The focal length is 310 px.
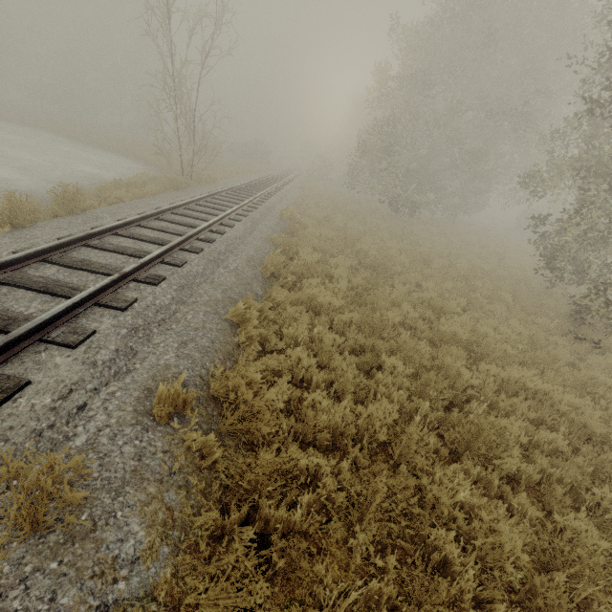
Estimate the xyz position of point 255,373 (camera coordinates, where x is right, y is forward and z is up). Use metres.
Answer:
(-0.71, 4.36, -0.96)

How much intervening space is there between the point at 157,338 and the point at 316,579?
3.44m

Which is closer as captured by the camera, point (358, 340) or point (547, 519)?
point (547, 519)

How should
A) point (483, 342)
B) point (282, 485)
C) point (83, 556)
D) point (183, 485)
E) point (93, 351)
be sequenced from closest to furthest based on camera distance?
1. point (83, 556)
2. point (183, 485)
3. point (282, 485)
4. point (93, 351)
5. point (483, 342)

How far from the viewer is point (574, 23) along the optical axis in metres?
17.2

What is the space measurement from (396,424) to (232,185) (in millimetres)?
16839

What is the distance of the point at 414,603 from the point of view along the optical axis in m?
2.68

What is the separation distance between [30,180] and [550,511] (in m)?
18.4

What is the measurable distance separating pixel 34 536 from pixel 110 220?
7.67 meters

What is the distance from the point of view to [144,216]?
8266 mm

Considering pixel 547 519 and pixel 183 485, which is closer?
pixel 183 485

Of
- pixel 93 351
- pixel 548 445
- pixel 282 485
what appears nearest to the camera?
pixel 282 485

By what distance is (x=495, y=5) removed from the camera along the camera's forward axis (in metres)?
15.7

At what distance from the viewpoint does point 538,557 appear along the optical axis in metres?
3.36

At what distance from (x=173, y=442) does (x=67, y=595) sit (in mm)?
1273

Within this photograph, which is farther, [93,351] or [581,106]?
[581,106]

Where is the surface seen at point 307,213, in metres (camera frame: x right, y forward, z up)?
(0.08, 16.42, 4.95)

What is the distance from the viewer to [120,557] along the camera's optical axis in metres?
2.28

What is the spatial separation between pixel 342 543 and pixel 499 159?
27697mm

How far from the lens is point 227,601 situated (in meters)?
2.18

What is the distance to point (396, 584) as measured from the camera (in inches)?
108

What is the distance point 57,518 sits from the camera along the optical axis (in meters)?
2.29

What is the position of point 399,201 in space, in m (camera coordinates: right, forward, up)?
(6.26, 20.53, 7.03)
